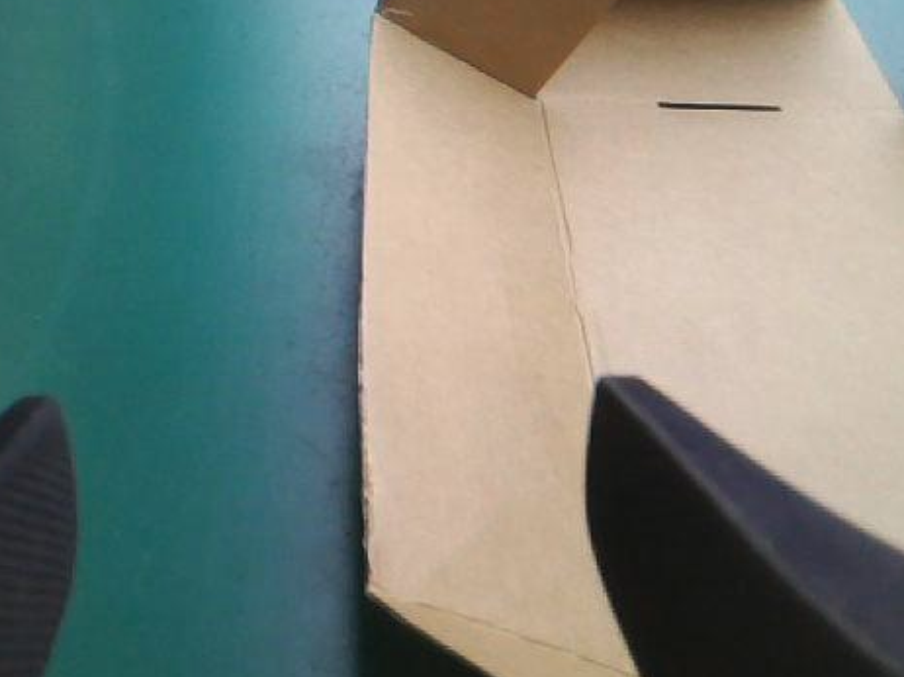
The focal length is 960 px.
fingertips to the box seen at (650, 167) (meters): 0.374
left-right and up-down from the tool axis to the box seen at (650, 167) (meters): right 0.157; down 0.074
